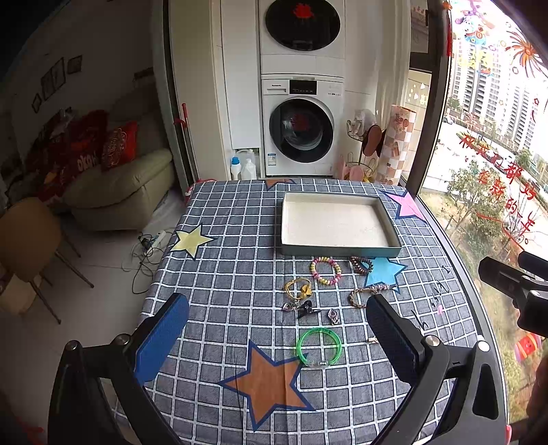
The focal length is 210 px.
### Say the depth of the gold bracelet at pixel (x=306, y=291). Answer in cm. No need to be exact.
40

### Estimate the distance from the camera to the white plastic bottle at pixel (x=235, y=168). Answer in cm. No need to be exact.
155

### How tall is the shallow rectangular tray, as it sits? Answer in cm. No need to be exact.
3

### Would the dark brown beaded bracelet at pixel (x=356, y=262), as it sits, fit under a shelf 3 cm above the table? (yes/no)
yes

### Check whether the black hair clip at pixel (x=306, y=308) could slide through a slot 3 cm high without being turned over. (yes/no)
yes

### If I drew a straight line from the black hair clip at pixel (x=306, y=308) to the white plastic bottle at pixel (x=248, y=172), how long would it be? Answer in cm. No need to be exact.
136

